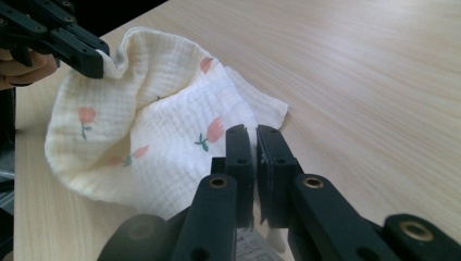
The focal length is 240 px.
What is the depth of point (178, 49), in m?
0.203
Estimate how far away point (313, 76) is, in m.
0.252
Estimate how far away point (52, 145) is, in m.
0.178
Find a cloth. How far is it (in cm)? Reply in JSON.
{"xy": [152, 125], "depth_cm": 19.2}
